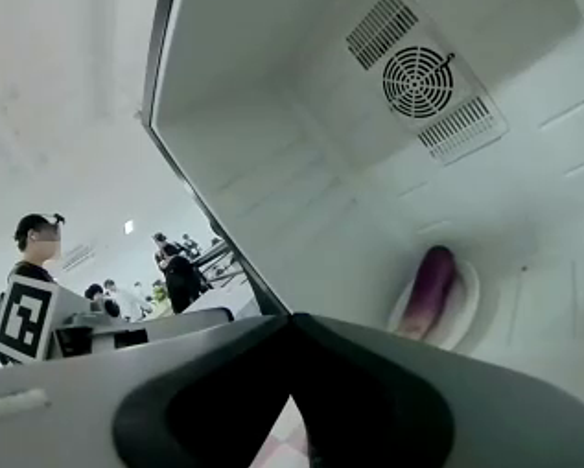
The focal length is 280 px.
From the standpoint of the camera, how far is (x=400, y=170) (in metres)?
0.364

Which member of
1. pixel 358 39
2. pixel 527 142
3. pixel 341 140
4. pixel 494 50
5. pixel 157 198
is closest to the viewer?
pixel 494 50

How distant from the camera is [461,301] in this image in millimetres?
330

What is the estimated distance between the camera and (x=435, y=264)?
0.354 meters

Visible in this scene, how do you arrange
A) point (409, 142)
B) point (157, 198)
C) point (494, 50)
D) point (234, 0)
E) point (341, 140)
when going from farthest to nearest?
point (157, 198) > point (341, 140) > point (409, 142) > point (494, 50) > point (234, 0)

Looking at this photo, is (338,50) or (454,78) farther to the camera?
(338,50)

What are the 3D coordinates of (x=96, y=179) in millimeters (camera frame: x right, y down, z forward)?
(-2557, -629, 3168)

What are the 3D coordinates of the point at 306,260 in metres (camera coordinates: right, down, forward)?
(0.019, 0.035, 0.360)

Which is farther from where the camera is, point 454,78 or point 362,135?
point 362,135

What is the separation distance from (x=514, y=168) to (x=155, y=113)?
0.415 metres

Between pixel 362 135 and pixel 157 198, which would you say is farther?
pixel 157 198

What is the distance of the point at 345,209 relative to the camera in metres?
0.403

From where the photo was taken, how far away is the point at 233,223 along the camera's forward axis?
1.072 feet

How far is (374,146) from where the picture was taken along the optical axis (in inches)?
14.44

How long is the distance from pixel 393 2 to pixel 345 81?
0.393ft

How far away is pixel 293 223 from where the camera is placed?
14.25 inches

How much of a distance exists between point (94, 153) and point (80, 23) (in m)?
1.847

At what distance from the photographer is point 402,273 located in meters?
0.425

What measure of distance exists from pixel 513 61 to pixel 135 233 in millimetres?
3992

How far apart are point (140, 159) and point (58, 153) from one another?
1.146 m

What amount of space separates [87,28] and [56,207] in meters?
2.321

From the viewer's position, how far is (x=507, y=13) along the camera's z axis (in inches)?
6.70

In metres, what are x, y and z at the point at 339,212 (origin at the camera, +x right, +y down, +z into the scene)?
(0.069, -0.030, 0.397)
